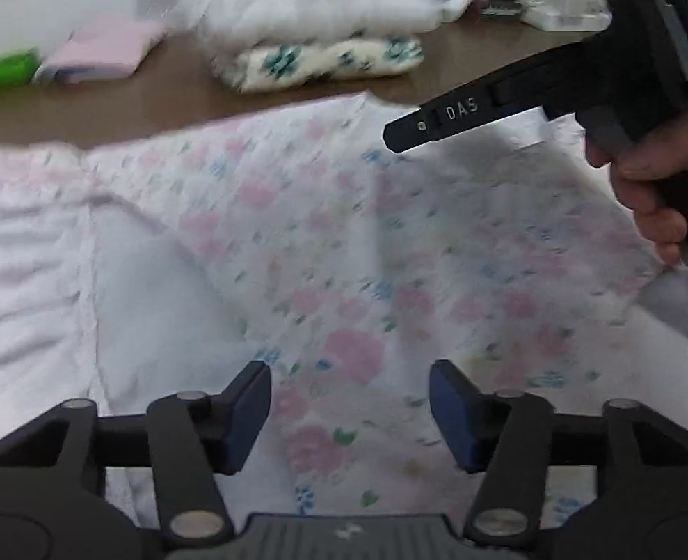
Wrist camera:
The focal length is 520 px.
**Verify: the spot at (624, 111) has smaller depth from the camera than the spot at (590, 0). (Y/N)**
Y

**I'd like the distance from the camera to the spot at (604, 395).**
~185 mm

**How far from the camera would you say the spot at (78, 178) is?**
~280 mm

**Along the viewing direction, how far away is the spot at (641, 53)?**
~168 mm

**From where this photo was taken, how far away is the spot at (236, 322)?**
~210 mm

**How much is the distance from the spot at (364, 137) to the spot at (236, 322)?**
~181 mm

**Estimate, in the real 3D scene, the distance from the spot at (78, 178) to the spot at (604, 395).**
~300 mm

